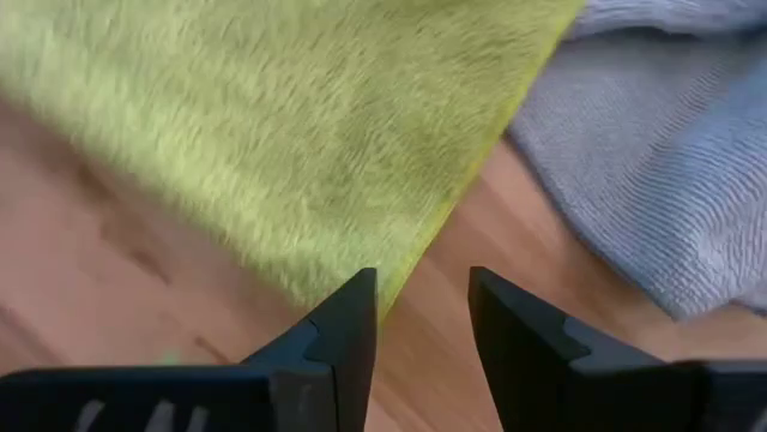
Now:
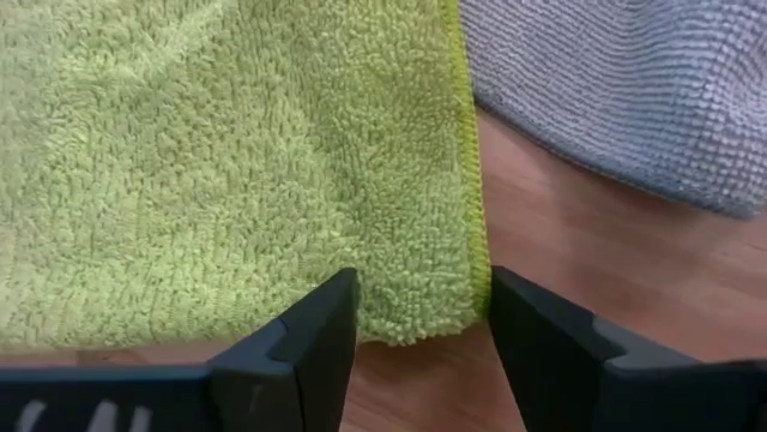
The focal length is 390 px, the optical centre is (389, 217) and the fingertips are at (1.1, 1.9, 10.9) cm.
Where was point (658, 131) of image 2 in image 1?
[650, 244]
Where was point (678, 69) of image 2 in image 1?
[679, 210]
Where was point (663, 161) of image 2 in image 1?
[646, 265]
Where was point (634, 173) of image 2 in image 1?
[624, 266]
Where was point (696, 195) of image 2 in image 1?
[659, 295]
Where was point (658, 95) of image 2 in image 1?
[659, 220]
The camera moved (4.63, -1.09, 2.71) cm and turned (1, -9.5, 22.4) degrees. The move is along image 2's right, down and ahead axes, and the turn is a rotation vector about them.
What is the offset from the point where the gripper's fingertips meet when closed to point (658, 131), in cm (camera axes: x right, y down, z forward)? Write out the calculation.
In image 1: (650, 244)
Lens distortion: small
With the camera's turn undone = (650, 244) rotated by (-1, 9.5, -22.4) degrees = (745, 126)
Disparity in x = 745 - 658 = 87 px
Pixels from centre = 745 - 389 = 356 px
Depth = (focal length * move right - pixels from centre * move ahead) / disparity = (390 * 4.63 - 356 * 2.71) / 87 = (1805.7 - 964.76) / 87 = 840.94 / 87 = 9.7 cm
Right of the camera = (x - centre x) * depth / focal length = (658 - 389) * 9.7 / 390 = 6.7 cm
Down from the camera = (y - centre y) * depth / focal length = (131 - 217) * 9.7 / 390 = -2.1 cm
Offset = (right, down, depth) - fingertips = (6.7, -2.1, 9.7) - (1.1, 1.9, 10.9) = (5.6, -4.0, -1.2) cm
Between the fingers? no
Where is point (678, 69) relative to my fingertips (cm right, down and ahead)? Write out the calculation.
In image 1: (679, 210)
Lens distortion: small
With the camera's turn undone = (679, 210) rotated by (-1, 9.5, -22.4) degrees = (763, 76)
Disparity in x = 763 - 678 = 85 px
Pixels from centre = 763 - 389 = 374 px
Depth = (focal length * move right - pixels from centre * move ahead) / disparity = (390 * 4.63 - 374 * 2.71) / 85 = (1805.7 - 1013.54) / 85 = 792.16 / 85 = 9.3 cm
Right of the camera = (x - centre x) * depth / focal length = (678 - 389) * 9.3 / 390 = 6.9 cm
Down from the camera = (y - centre y) * depth / focal length = (69 - 217) * 9.3 / 390 = -3.5 cm
Offset = (right, down, depth) - fingertips = (6.9, -3.5, 9.3) - (1.1, 1.9, 10.9) = (5.8, -5.4, -1.6) cm
Between the fingers? no
